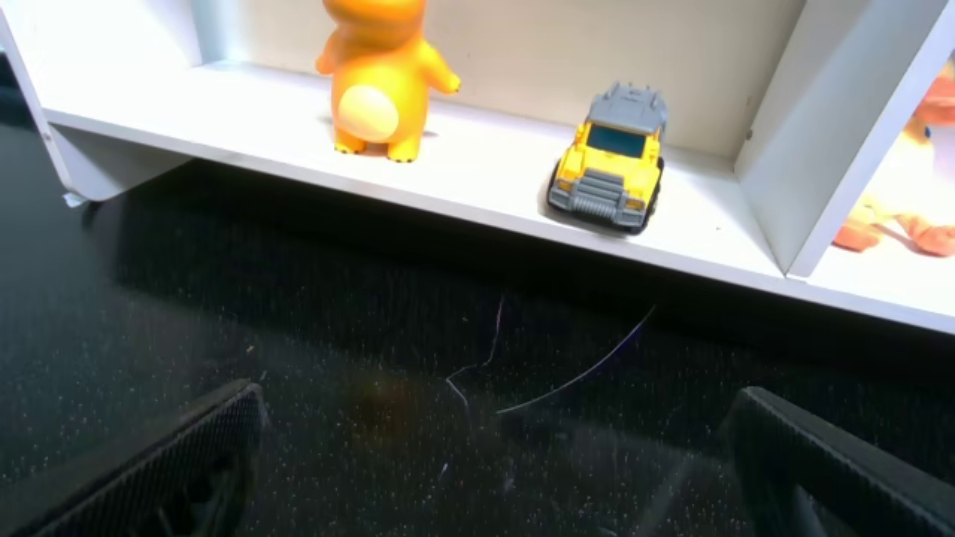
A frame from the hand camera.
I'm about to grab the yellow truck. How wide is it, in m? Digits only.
0.054
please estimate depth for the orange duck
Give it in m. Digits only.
0.304
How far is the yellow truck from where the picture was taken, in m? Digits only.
0.279
